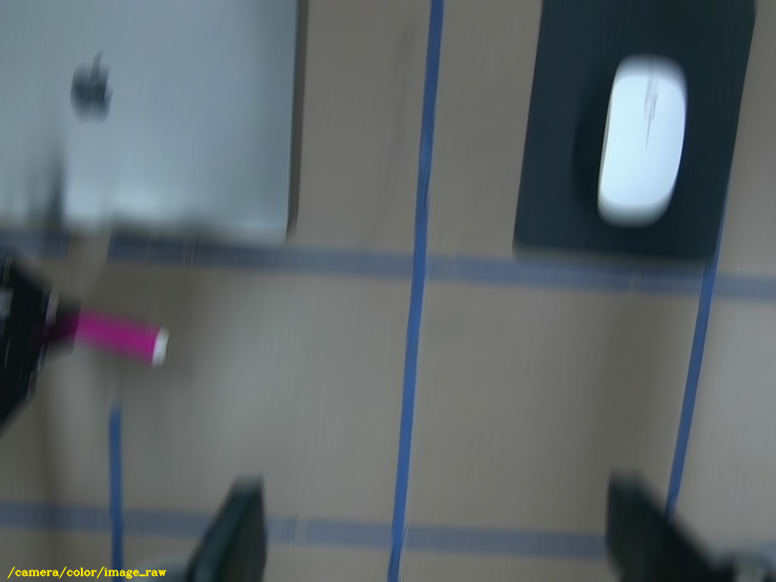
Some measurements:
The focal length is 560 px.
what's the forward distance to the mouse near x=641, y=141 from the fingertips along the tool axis about 27.8 cm
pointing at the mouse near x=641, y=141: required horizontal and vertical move right 17.5 cm, then up 14.0 cm
